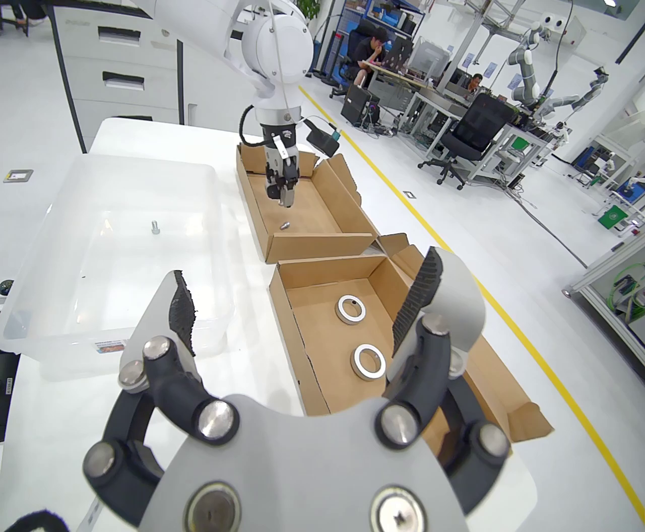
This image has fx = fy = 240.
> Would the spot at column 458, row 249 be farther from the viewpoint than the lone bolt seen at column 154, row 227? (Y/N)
Y.
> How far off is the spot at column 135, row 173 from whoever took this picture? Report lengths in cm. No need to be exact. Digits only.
39
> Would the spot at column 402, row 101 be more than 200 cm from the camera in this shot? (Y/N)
Y.
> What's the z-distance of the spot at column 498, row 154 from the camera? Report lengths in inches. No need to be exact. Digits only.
132
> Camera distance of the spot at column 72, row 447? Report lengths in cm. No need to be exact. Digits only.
21
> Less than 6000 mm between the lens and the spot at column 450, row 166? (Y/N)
Y.
